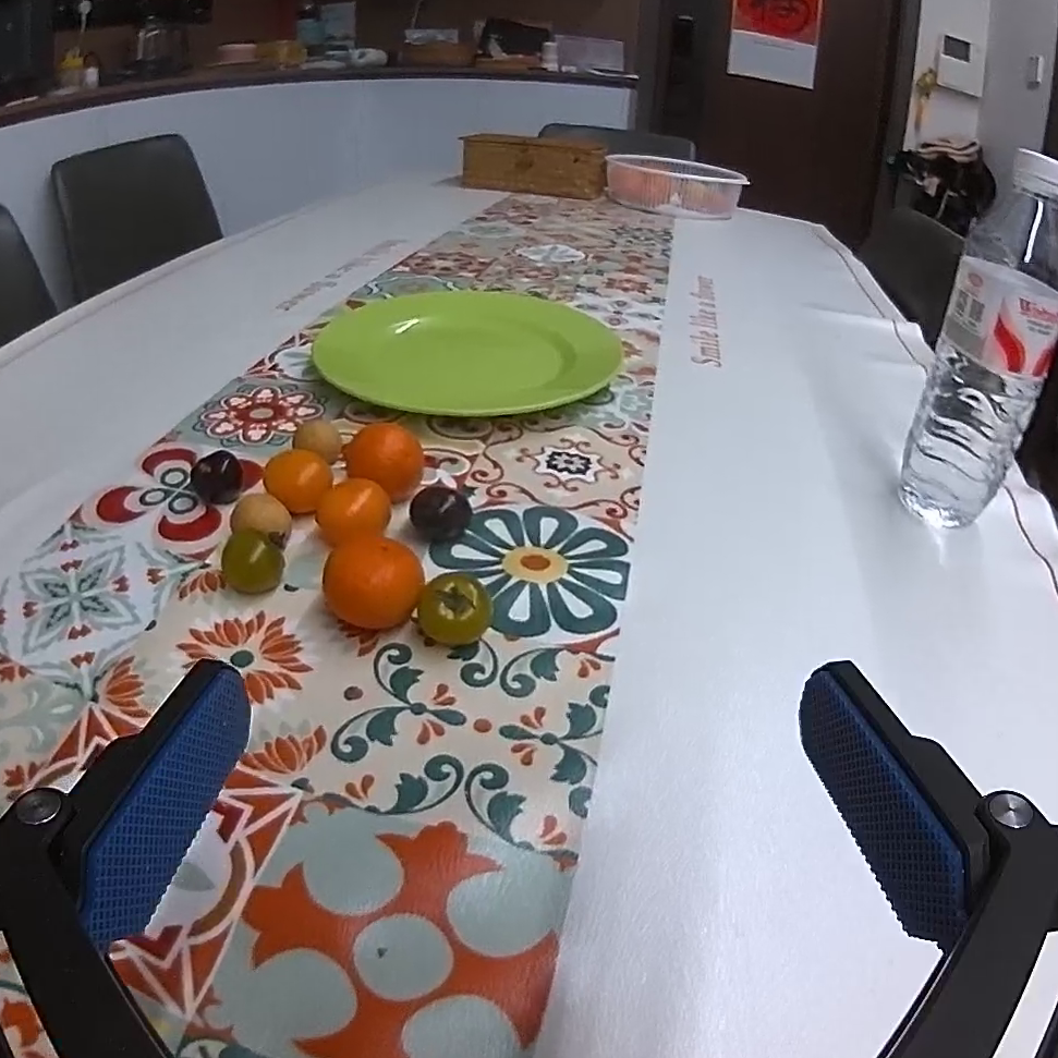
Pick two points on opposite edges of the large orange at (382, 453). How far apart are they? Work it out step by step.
Physical size ≈ 3.9 cm
Edges: (352, 438), (422, 475)
Size in pixels = sqrt((422 - 352)^2 + (475 - 438)^2) = 79 px
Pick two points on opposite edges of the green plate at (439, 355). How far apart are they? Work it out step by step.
Physical size ≈ 21.6 cm
Edges: (313, 353), (621, 353)
Size in pixels = 621 - 313 = 308 px
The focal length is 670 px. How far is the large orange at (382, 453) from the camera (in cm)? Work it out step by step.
Depth = focal length * physical size / size in pixels = 670 * 3.9 / 79 = 33.1 cm
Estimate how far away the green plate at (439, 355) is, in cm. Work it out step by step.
Depth = focal length * physical size / size in pixels = 670 * 21.6 / 308 = 47.0 cm
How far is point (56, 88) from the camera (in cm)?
111.7
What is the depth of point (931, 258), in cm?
71.6
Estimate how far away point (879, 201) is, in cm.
207.6
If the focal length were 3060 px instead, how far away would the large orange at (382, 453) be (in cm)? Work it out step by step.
Depth = focal length * physical size / size in pixels = 3060 * 3.9 / 79 = 151.1 cm
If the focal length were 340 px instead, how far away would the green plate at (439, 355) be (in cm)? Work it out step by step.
Depth = focal length * physical size / size in pixels = 340 * 21.6 / 308 = 23.8 cm
